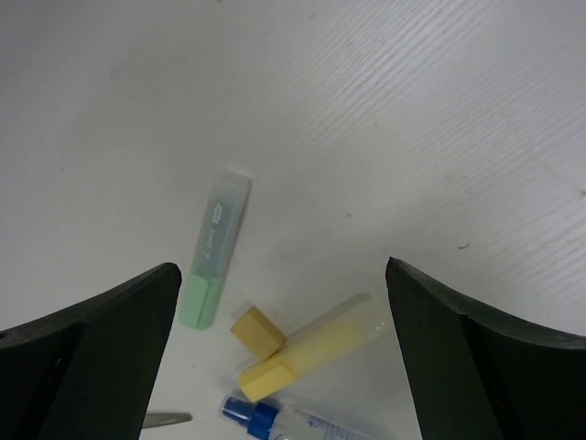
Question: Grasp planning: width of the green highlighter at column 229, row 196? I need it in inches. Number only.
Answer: 0.9

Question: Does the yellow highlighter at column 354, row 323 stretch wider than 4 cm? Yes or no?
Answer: No.

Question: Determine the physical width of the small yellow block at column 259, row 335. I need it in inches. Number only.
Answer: 1.3

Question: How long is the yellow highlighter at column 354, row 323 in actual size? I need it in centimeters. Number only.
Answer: 11.4

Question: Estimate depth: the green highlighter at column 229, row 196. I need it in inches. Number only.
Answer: 9.3

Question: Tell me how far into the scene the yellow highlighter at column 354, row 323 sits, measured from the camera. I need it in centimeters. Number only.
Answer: 23.1

